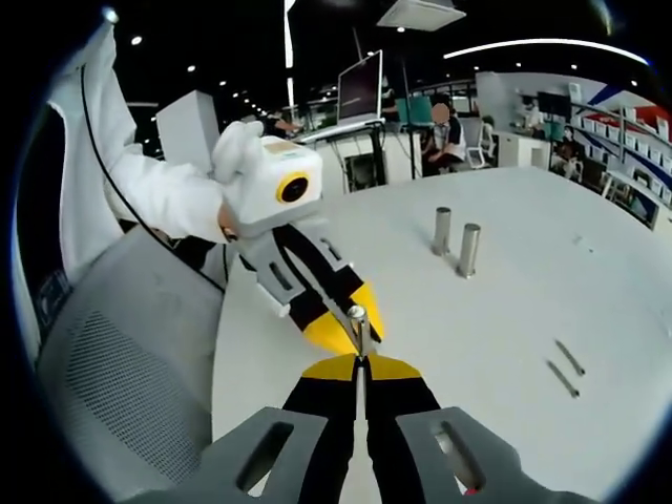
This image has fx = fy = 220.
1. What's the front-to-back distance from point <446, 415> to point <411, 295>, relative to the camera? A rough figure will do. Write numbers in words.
One hundred eighty-six millimetres.
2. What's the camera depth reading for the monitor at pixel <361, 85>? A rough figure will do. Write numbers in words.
Five hundred ninety-five millimetres.
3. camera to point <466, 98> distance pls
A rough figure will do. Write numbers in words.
Three thousand eight hundred thirty-seven millimetres.
